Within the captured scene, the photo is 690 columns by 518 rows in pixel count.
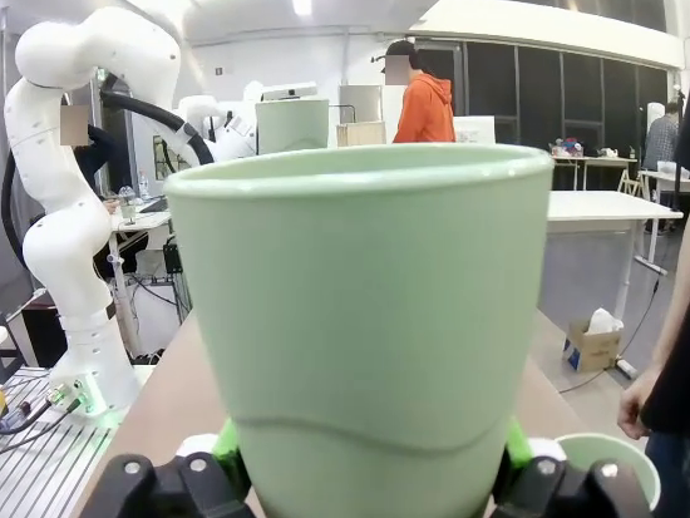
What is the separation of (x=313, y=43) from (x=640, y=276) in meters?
4.610

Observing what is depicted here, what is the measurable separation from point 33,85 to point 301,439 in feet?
2.621

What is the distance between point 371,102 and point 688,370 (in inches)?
223.08

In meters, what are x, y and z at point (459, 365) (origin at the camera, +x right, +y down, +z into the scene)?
(0.019, 0.017, 0.070)

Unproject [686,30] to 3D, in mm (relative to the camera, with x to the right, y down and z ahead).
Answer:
(4455, -2989, 4120)

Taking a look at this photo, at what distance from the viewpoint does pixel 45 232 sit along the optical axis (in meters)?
0.629

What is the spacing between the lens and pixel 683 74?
4.823 metres

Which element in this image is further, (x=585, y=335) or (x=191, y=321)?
(x=585, y=335)

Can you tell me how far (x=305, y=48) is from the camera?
17.480 feet

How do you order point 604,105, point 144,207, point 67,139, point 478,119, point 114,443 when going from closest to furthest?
point 114,443 < point 67,139 < point 144,207 < point 478,119 < point 604,105

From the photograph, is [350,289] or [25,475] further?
[25,475]

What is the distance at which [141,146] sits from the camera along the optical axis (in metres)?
3.581

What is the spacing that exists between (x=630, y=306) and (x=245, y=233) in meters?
3.658

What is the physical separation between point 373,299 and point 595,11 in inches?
247.53

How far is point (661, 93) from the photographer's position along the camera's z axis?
524.3 centimetres

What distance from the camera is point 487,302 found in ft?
0.223

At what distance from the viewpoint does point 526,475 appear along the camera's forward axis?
90 mm

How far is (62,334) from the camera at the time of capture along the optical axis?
2.030 m

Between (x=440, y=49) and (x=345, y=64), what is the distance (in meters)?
1.225

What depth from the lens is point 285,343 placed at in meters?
0.068

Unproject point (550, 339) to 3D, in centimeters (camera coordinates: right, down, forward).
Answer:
(130.3, 50.8, 264.3)

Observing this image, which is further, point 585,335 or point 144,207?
point 144,207

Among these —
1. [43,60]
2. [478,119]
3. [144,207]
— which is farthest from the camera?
[478,119]
